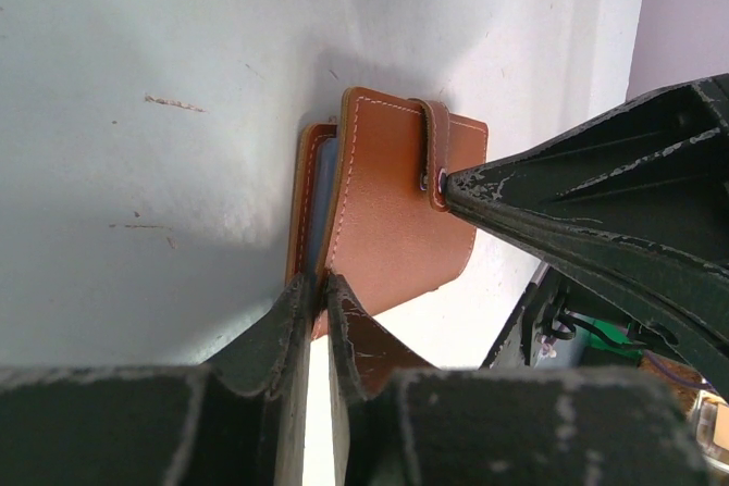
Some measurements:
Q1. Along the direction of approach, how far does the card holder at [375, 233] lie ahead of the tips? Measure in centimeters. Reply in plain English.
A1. Looks like 1.7 centimetres.

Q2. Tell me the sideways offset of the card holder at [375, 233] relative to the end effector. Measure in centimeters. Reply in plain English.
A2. From here, 2.0 centimetres right.

